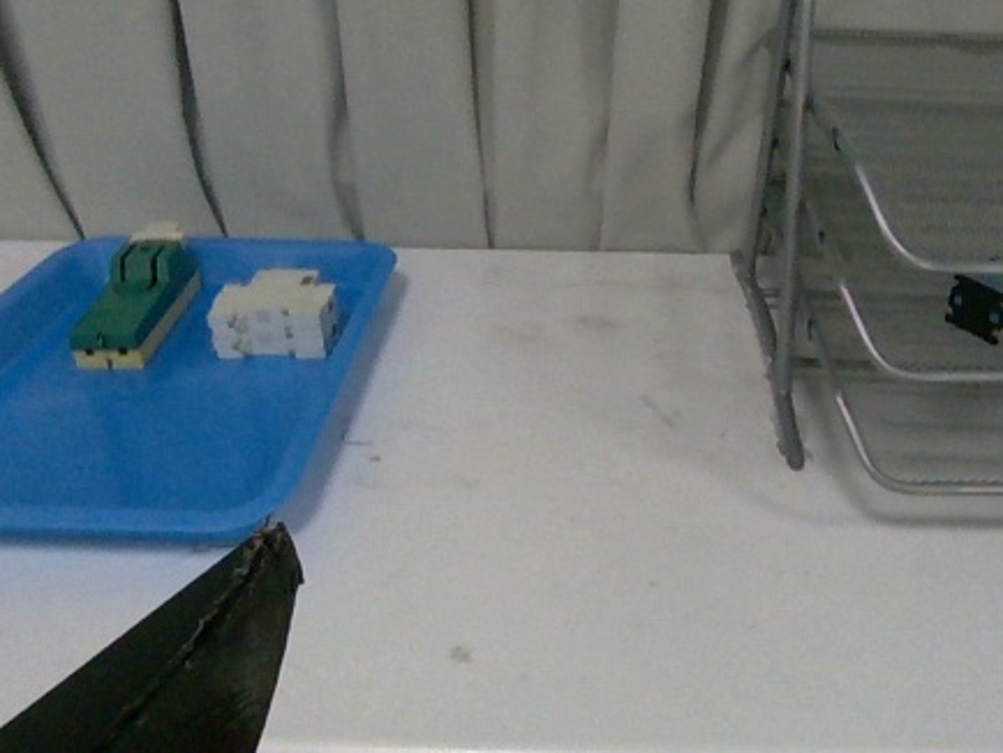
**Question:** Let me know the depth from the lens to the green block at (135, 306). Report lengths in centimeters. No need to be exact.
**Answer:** 63 centimeters from the camera.

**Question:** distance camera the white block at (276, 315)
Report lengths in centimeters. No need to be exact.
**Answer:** Close to 61 centimeters.

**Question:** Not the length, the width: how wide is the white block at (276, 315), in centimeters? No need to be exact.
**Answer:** I'd say 9 centimeters.

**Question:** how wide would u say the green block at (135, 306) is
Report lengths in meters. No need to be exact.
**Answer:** 0.06 meters, roughly.

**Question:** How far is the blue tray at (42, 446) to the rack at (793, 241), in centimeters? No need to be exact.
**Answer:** That's roughly 46 centimeters.

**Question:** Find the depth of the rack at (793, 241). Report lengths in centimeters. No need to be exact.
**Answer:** The camera is 55 centimeters from the rack at (793, 241).

